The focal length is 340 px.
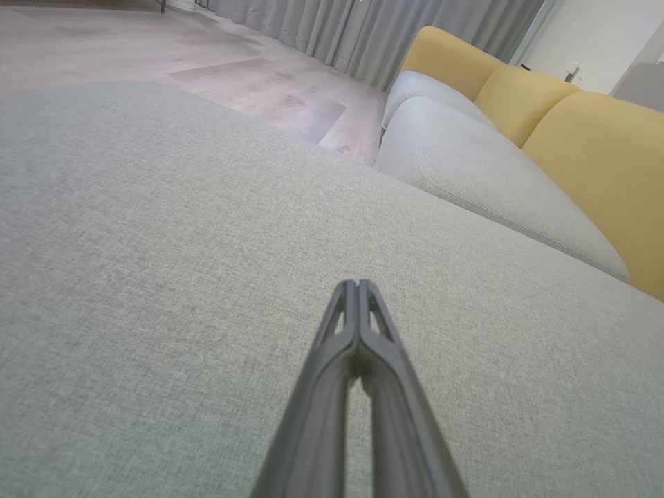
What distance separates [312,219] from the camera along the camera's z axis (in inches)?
10.78

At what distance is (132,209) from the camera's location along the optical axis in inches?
8.57

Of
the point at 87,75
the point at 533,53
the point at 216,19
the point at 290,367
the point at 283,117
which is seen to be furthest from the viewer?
the point at 216,19

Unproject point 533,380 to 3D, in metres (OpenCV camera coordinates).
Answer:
(0.138, 0.090, 0.217)

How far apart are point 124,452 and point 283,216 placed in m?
0.176

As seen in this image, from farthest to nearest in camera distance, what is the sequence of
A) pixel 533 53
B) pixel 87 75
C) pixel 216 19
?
1. pixel 216 19
2. pixel 533 53
3. pixel 87 75

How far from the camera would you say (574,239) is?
655mm

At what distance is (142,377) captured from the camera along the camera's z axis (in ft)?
0.482

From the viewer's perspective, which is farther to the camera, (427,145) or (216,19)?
(216,19)

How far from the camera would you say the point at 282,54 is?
2.879 metres

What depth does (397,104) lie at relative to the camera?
1.656 metres

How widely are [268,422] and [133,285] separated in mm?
98

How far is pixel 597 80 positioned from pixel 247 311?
226.1cm

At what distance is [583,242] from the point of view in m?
0.659

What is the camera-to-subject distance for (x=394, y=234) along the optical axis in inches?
11.74

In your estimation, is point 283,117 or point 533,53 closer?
point 283,117

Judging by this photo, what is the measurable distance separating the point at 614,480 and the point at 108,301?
0.301 meters

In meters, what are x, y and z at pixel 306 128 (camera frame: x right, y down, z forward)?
(-0.119, -0.573, 1.646)

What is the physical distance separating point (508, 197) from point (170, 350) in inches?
27.00

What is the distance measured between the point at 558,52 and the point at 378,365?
2984mm

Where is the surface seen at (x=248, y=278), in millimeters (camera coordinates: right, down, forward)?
(-49, 18, 204)

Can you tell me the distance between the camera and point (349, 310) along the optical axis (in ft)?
0.287
